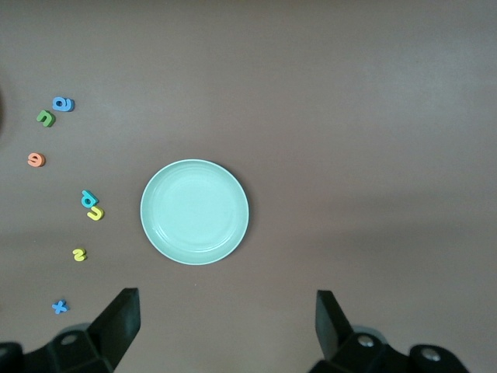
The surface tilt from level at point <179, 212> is 2 degrees.
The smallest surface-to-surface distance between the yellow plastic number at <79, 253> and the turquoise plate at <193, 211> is 137 millimeters.
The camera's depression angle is 82 degrees.
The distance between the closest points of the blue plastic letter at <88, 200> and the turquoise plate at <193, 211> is 88 millimeters.
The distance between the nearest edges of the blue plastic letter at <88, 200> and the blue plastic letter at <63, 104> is 147 millimeters.
